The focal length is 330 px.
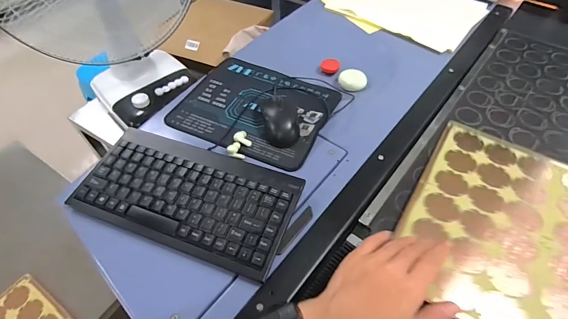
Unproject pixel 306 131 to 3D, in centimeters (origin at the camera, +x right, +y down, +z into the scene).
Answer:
(3.7, -4.6, 53.5)

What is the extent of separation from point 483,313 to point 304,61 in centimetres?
53.0

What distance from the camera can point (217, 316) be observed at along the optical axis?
1.211ft

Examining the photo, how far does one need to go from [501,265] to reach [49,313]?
2.505 ft

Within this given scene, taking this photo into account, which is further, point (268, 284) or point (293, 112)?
point (293, 112)

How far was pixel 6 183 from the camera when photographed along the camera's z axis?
0.942 metres

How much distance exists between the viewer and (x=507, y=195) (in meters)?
0.451

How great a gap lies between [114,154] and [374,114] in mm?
418

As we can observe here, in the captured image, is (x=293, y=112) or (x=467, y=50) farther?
(x=467, y=50)

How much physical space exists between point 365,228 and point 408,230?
54 mm

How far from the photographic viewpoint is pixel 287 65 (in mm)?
684

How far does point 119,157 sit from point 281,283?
296 millimetres

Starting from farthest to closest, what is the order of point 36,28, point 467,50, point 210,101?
1. point 36,28
2. point 467,50
3. point 210,101

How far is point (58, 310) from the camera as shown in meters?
0.642

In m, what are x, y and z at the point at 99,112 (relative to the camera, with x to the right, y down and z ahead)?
(-0.602, -0.152, 1.076)

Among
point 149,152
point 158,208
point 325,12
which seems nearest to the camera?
point 158,208

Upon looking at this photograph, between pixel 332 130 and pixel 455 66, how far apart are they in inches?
12.17

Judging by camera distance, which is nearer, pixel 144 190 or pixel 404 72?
pixel 144 190

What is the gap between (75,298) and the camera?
701 mm

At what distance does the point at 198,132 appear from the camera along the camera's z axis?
0.542 metres

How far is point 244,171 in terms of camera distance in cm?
46.2

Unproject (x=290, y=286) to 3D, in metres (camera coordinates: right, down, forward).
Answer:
(0.008, 0.149, 0.385)

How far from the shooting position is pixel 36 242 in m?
1.045
